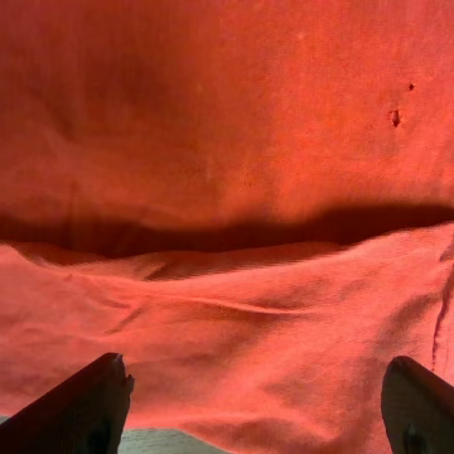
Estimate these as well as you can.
Operator: What's the remaining forward stroke to the cloth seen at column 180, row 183, in m? Return JSON.
Robot: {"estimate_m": 0.083}
Operator: Is the gripper lined up with the cloth to within 0.02 meters? Return JSON.
Robot: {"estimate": false}
